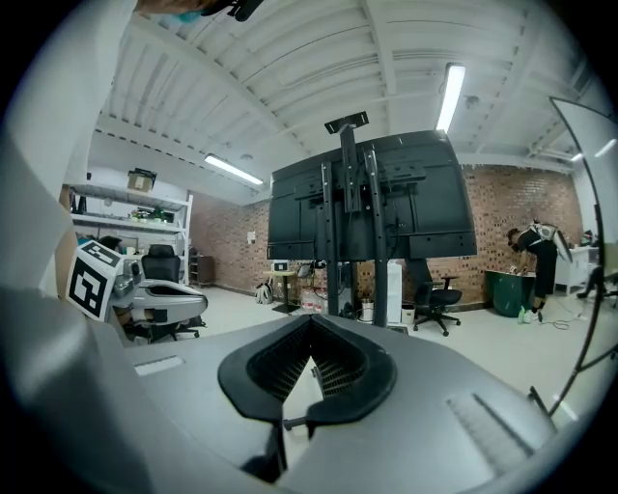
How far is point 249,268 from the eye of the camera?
360.1cm

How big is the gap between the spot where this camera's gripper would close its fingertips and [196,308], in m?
0.162

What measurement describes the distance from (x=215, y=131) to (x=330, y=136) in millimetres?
1792

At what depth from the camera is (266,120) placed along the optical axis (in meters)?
1.454

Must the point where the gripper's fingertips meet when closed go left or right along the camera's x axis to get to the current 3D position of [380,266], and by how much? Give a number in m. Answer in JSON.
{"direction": "right", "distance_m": 0.271}

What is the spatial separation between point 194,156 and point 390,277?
3827 mm

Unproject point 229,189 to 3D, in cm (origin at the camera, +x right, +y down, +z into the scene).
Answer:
(-201.7, -130.9, 314.0)

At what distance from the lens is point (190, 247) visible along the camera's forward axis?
4.793 m

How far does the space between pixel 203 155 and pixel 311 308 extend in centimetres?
338.3

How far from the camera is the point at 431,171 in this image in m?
0.538

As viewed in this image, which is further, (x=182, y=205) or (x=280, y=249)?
(x=182, y=205)

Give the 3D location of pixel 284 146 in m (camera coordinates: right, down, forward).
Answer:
(-0.433, -1.517, 1.999)

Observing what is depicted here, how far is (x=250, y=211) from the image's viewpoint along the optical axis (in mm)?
3768

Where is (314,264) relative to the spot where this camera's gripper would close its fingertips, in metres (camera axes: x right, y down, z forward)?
(0.043, 0.312, 2.311)

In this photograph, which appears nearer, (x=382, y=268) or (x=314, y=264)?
(x=382, y=268)

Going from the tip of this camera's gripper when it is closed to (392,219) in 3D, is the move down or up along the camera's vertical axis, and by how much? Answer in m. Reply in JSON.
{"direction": "up", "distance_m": 0.163}

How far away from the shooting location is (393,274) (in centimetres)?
191.1

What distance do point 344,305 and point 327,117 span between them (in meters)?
2.806

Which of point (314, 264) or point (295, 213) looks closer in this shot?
point (295, 213)

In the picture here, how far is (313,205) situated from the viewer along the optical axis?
83.3 centimetres

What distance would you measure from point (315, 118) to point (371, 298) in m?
2.976

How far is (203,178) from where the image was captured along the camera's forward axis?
2.470 metres

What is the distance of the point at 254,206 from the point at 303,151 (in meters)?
2.113

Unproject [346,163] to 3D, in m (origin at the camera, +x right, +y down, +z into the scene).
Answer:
(0.168, -0.394, 0.655)

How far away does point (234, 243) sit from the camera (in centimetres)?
391.6

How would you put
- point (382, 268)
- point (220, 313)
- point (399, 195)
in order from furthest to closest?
point (220, 313) > point (399, 195) > point (382, 268)

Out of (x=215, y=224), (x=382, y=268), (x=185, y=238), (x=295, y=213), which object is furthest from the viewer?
(x=215, y=224)
